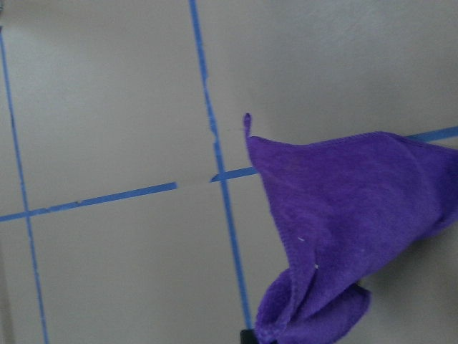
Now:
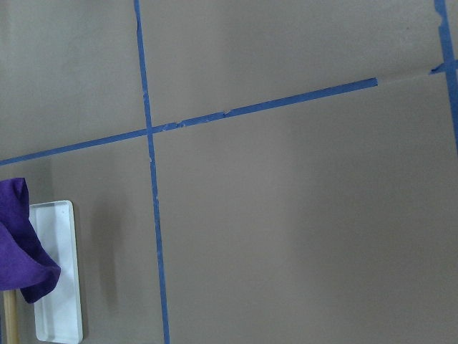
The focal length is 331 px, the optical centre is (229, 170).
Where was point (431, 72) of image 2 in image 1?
[211, 180]
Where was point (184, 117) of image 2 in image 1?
[51, 204]
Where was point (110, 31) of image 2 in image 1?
out of view
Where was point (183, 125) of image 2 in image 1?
[50, 211]
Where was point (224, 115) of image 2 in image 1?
[78, 204]
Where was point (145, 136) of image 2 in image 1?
[24, 218]
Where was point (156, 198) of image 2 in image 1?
[36, 271]
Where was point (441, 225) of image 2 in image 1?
[224, 304]
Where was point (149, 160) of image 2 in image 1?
[29, 239]
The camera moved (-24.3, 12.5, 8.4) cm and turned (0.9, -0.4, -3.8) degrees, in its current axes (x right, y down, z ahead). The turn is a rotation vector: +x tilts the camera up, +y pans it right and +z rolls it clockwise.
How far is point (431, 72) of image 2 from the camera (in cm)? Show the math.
Same point in image 1: (211, 180)
Lens distortion: small
Corrected for the turn = (211, 180) rotated by (-0.9, 0.4, 3.8) degrees = (213, 184)
Parallax in x = 213 - 431 = -218 px
Pixels from centre = 213 - 229 = -16 px
Depth = (focal length × move right - pixels from centre × move ahead) / parallax = (331 × (-24.3) - (-16) × 8.4) / (-218) = (-8043.3 - (-134.4)) / (-218) = -7908.9 / (-218) = 36.3 cm
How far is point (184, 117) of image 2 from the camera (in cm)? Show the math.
Same point in image 1: (51, 204)
Lens distortion: small
Corrected for the turn = (51, 204) rotated by (-0.9, 0.4, 3.8) degrees = (52, 197)
Parallax in x = 52 - 184 = -132 px
Pixels from centre = 52 - 229 = -177 px
Depth = (focal length × move right - pixels from centre × move ahead) / parallax = (331 × (-24.3) - (-177) × 8.4) / (-132) = (-8043.3 - (-1486.8)) / (-132) = -6556.5 / (-132) = 49.7 cm
